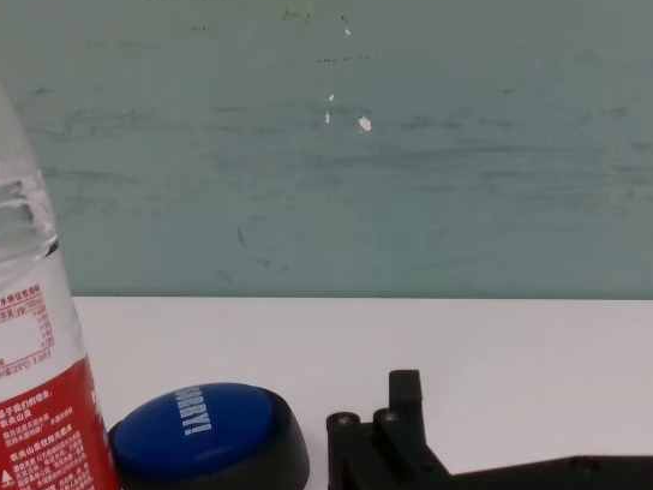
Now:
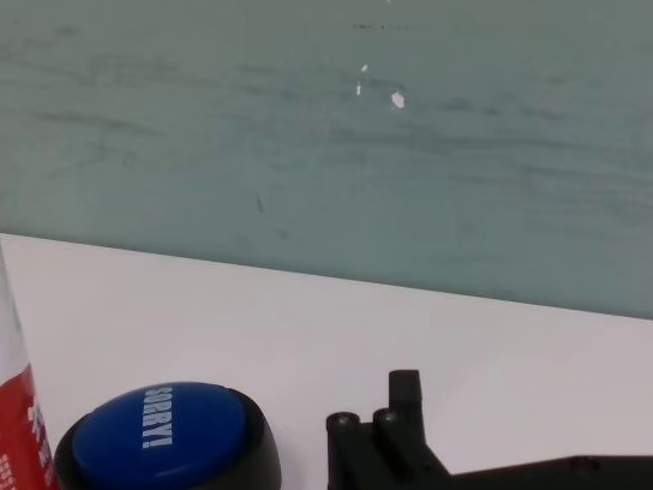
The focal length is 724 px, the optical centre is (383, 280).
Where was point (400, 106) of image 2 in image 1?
[367, 129]
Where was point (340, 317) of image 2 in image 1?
[332, 329]
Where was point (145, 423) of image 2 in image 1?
[183, 415]
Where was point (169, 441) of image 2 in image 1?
[209, 426]
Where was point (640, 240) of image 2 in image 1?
[598, 227]
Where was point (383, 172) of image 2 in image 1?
[357, 192]
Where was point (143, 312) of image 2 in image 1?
[142, 346]
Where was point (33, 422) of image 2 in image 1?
[95, 404]
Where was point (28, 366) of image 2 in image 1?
[87, 356]
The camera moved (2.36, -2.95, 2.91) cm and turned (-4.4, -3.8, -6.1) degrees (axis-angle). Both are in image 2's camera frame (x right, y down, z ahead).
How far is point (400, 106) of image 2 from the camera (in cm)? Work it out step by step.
Match in image 1: (367, 129)
Lens distortion: small
With the camera's turn undone = (367, 129) rotated by (4.4, 3.8, 6.1) degrees = (435, 71)
Disparity in x = 435 − 400 = 35 px
Pixels from centre = 435 − 383 = 52 px
Depth = (focal length × move right − pixels from centre × move ahead) / disparity = (724 × 2.36 − 52 × 2.91) / 35 = (1708.64 − 151.32) / 35 = 1557.32 / 35 = 44.5 cm
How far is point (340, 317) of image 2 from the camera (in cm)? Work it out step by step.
Match in image 1: (332, 329)
Lens distortion: small
With the camera's turn undone = (332, 329) rotated by (4.4, 3.8, 6.1) degrees = (378, 270)
Disparity in y = 270 − 317 = -47 px
Pixels from centre = 270 − 280 = -10 px
Depth = (focal length × move down − pixels from centre × move ahead) / disparity = (724 × (-2.95) − (-10) × 2.91) / (-47) = (-2135.8 − (-29.1)) / (-47) = -2106.7 / (-47) = 44.8 cm
